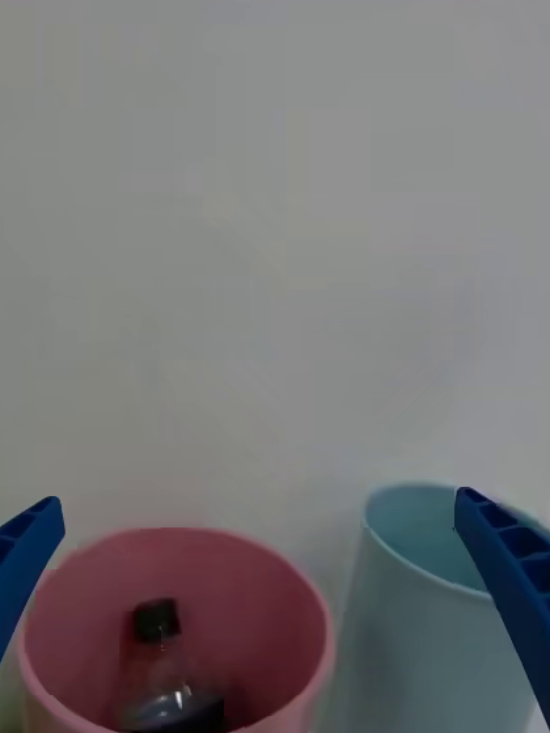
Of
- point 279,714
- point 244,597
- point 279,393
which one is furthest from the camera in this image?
point 279,393

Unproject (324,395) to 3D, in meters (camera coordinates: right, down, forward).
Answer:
(0.044, 0.027, 0.469)

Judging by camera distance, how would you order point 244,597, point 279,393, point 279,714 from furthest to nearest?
1. point 279,393
2. point 244,597
3. point 279,714

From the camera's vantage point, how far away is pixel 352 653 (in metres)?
0.403

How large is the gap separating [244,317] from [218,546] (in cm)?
17.6

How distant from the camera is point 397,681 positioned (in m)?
0.370

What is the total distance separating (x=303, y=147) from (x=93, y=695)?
42.0 centimetres

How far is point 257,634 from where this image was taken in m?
0.348

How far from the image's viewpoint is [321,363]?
0.459 meters

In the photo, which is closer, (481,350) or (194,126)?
(194,126)

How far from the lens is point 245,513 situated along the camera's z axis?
0.467 m

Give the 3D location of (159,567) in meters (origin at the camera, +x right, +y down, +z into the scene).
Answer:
(-0.080, 0.139, 0.354)

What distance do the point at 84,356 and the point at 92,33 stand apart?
0.216 metres

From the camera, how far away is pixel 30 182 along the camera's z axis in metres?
0.336

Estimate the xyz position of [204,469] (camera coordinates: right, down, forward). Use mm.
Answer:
(-59, 87, 435)

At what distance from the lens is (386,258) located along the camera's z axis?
0.461 m

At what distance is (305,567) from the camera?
0.517 m

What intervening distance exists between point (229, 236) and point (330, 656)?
0.291 meters

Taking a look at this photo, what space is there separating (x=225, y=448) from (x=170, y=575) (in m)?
0.115

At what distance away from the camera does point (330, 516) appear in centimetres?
51.0

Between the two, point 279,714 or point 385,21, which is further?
point 385,21

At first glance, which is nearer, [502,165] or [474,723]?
[474,723]

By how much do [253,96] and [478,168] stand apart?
220mm
